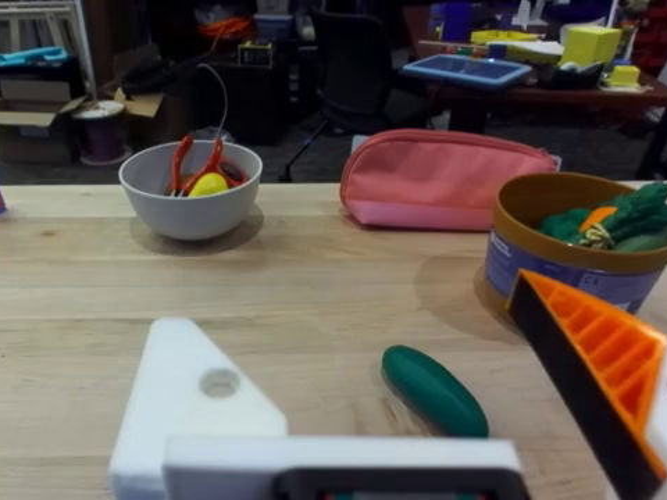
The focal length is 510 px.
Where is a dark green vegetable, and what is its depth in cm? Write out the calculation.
Pixel: (428, 388)
Edges: (419, 413), (452, 376)
Size in pixels = √((452 − 419)² + (413 − 376)²) = 50 px
Physical size ≈ 3.3 cm
Distance = focal length × physical size ÷ size in pixels = 510 × 3.3 ÷ 50 = 33.7 cm
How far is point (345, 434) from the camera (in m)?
0.348
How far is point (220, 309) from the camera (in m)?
0.460
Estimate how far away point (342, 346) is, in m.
0.418
